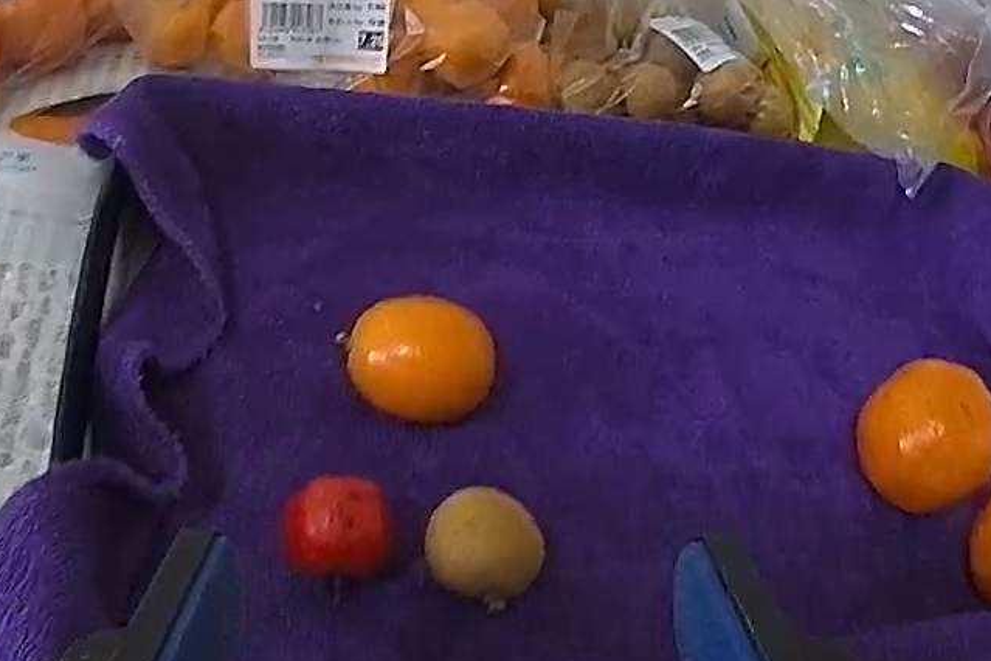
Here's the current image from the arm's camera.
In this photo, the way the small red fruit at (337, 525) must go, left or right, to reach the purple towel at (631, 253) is right.
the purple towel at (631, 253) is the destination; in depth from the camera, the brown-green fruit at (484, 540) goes farther
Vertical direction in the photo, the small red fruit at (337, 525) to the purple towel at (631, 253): up.
